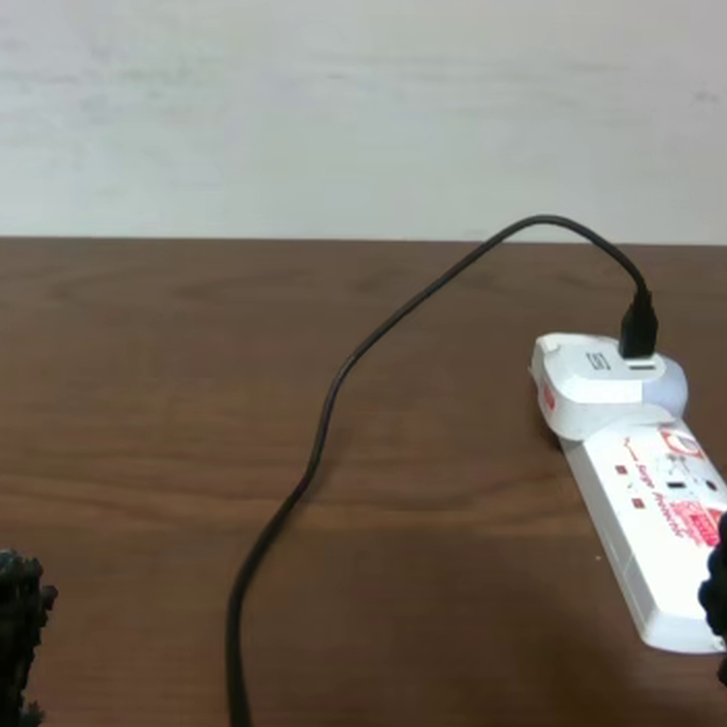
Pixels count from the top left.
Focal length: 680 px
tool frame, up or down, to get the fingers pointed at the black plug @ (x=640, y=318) Down.
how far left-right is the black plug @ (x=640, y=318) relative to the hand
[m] Right by 0.145 meters.
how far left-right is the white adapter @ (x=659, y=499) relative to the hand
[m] Right by 0.140 meters.
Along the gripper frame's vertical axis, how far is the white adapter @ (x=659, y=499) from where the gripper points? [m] Down by 0.118 meters.
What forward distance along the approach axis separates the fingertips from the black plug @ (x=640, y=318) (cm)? About 24.6 centimeters.
